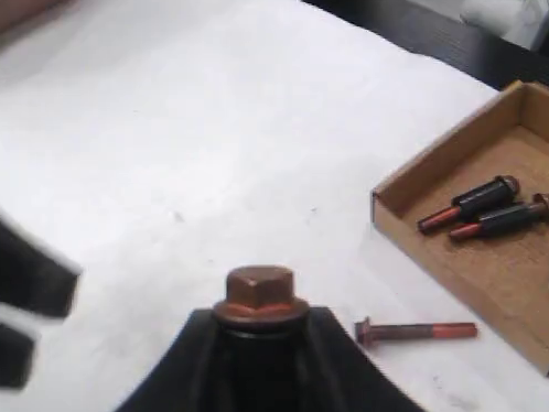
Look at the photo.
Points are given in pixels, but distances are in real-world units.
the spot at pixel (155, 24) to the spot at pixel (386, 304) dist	39.3 centimetres
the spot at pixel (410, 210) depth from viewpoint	40.0 centimetres
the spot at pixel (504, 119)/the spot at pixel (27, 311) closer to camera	The spot at pixel (27, 311)
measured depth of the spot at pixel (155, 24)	57.7 centimetres
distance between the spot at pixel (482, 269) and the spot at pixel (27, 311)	28.4 centimetres
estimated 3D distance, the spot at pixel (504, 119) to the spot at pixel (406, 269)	14.7 centimetres
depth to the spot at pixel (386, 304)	36.2 centimetres
